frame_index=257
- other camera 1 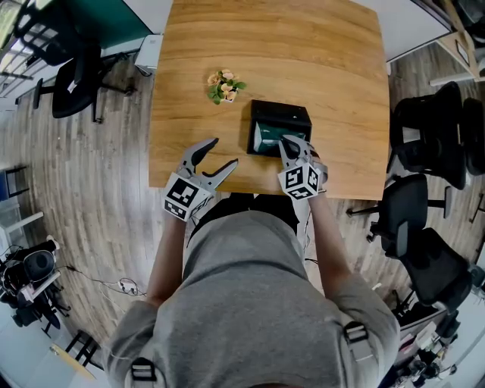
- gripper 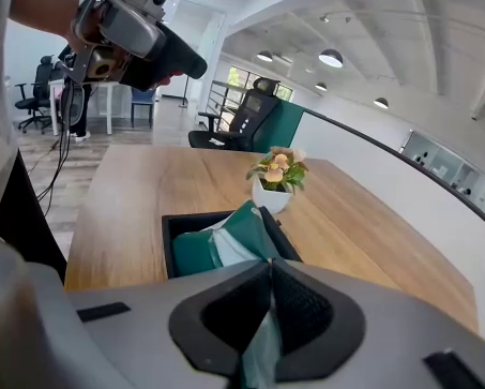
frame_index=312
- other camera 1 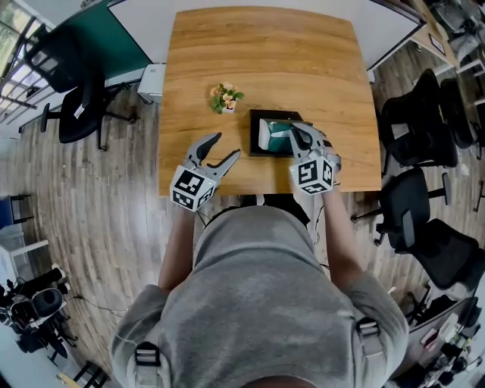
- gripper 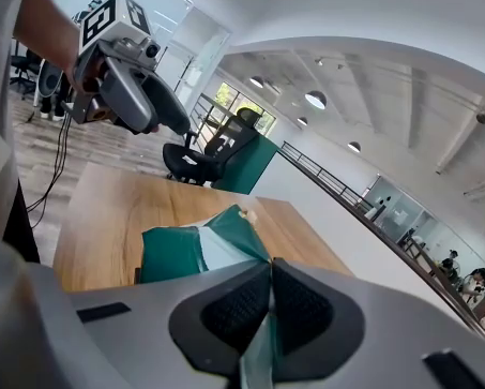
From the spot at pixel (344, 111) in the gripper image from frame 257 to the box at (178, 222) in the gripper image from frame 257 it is 22.6 ft.
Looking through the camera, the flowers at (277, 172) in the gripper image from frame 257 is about 0.9 ft away.
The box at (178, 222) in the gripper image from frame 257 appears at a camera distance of 0.6 ft.
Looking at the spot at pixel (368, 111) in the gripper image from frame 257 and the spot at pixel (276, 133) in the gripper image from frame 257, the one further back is the spot at pixel (368, 111) in the gripper image from frame 257.
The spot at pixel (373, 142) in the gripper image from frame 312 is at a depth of 15.2 ft.
